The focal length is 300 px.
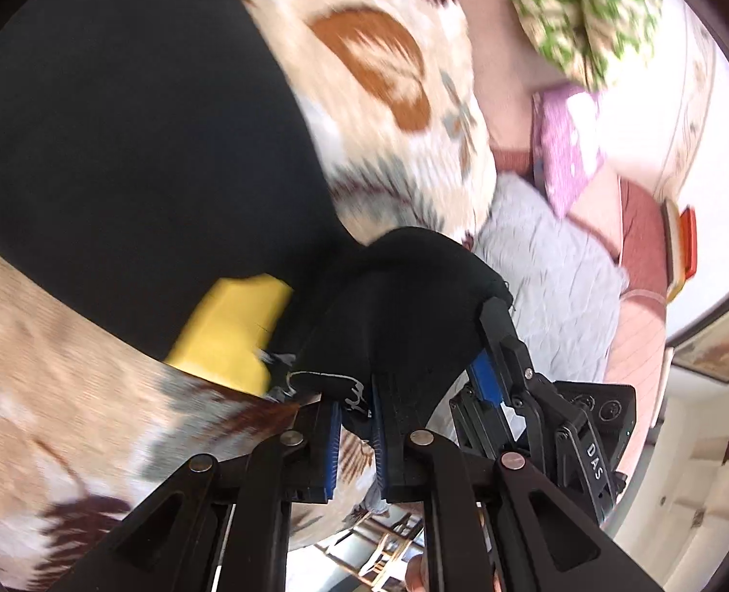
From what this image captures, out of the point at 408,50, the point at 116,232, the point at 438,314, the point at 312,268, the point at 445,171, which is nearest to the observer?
the point at 116,232

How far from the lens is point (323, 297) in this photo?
0.527ft

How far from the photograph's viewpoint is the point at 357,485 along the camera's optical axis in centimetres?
31.6

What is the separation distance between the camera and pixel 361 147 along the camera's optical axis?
0.188 metres

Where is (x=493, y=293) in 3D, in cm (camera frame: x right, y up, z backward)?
(6.8, 0.2, -14.7)

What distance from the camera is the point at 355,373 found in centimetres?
11.4

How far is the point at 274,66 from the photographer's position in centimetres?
10.6

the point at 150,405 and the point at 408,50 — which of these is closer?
the point at 150,405

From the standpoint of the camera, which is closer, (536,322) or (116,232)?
(116,232)

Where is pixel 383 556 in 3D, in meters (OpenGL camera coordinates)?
(0.114, -1.339, -1.095)

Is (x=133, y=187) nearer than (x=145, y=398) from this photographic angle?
Yes

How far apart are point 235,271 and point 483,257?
42.6 cm

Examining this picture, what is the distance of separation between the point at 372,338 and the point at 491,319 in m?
0.064

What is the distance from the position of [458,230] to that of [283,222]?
317 mm

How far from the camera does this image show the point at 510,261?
0.437m

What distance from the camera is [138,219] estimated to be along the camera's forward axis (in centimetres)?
7.7

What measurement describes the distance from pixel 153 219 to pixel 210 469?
8.2cm

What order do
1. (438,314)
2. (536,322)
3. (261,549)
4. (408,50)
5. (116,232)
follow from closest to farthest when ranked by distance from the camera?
(261,549) → (116,232) → (438,314) → (408,50) → (536,322)

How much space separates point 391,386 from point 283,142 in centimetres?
11.8

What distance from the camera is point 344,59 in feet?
0.481

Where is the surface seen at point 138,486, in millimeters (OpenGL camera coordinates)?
(-112, -95, -93)

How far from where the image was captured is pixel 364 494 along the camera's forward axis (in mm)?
358

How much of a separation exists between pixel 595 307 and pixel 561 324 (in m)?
0.106
